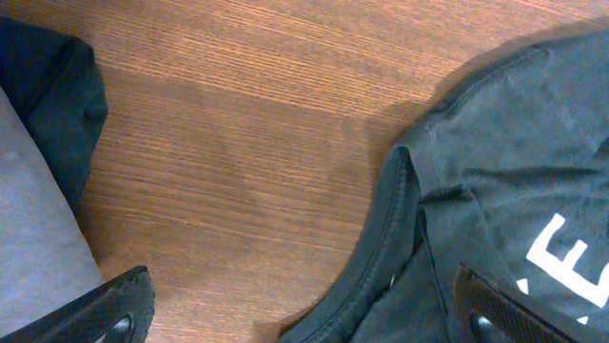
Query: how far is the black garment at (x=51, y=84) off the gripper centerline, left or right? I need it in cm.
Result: 14 centimetres to the left
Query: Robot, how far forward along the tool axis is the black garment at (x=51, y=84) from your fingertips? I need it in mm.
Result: 101 millimetres
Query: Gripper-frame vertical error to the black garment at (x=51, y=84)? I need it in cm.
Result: 4 centimetres up
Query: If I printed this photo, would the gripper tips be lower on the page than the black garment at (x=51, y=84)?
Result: yes
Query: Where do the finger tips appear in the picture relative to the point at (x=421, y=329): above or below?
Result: above
